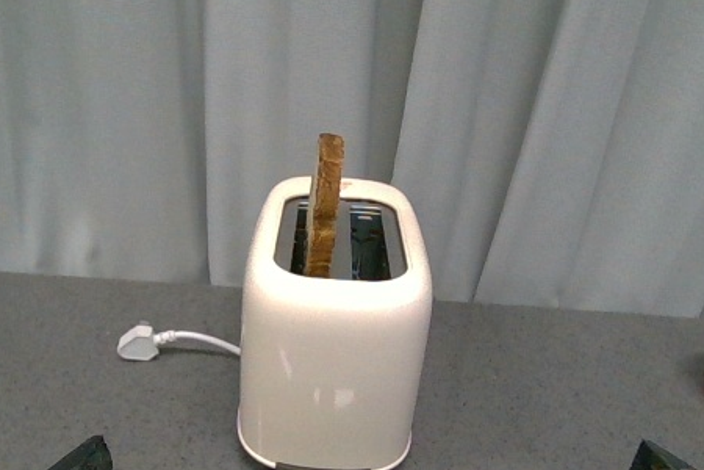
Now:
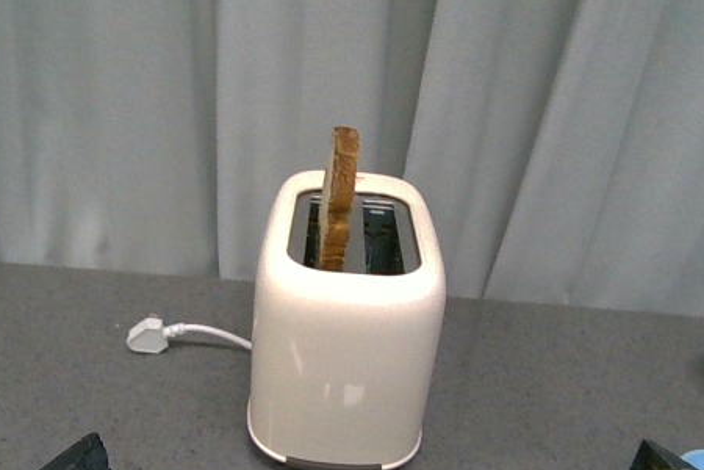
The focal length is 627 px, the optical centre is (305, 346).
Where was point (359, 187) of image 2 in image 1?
[345, 193]
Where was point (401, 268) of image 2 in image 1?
[387, 273]
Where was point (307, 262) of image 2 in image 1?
[294, 268]
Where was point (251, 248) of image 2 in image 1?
[241, 254]
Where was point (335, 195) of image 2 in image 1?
[320, 201]
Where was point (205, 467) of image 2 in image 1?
out of view
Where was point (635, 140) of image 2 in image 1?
[621, 143]
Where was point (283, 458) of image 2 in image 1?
[273, 464]
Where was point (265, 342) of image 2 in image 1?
[253, 348]
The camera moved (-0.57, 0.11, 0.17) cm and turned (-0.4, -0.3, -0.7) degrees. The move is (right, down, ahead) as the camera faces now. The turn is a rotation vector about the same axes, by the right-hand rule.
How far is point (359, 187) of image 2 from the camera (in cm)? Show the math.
Same point in image 1: (345, 193)
Lens distortion: small
Corrected for the turn = (345, 193) rotated by (0.4, 0.3, 0.7) degrees = (350, 189)
Shift in x = 350 - 359 = -9 px, too small to triangulate
Depth ≈ 51.8 cm
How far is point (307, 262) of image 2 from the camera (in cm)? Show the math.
Same point in image 1: (294, 268)
Lens distortion: small
Corrected for the turn = (294, 268) rotated by (0.4, 0.3, 0.7) degrees = (298, 263)
Shift in x = 298 - 307 = -9 px, too small to triangulate
Depth ≈ 46.8 cm
